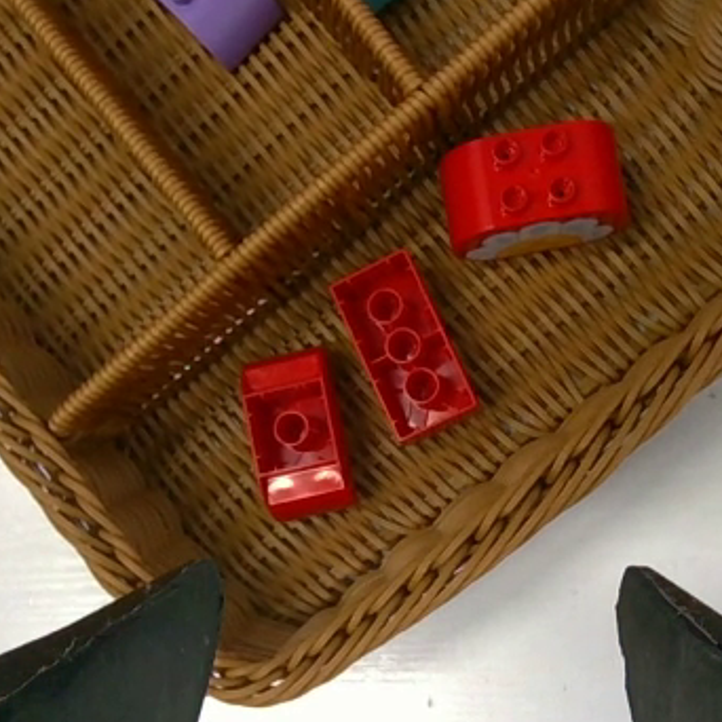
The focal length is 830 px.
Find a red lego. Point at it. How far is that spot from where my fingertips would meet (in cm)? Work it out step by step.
Where the fingertips would meet: pixel (415, 586), depth ≈ 14.9 cm
Red lego: pixel (535, 191), depth ≈ 27.7 cm
Forward = object depth − fingertip depth = 27.7 − 14.9 = 12.8 cm
Right of the fingertips ≈ 3.5 cm
Down from the fingertips ≈ -11.6 cm
Distance = √(forward² + right² + down²) = √(12.8² + 3.5² + (-11.6)²) = 17.6 cm
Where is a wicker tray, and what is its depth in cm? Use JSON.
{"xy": [102, 222], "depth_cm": 33.5}
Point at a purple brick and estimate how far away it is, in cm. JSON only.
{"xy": [224, 28], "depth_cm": 30.8}
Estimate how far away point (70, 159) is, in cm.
33.5
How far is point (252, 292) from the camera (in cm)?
30.0
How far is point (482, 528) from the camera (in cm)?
27.0
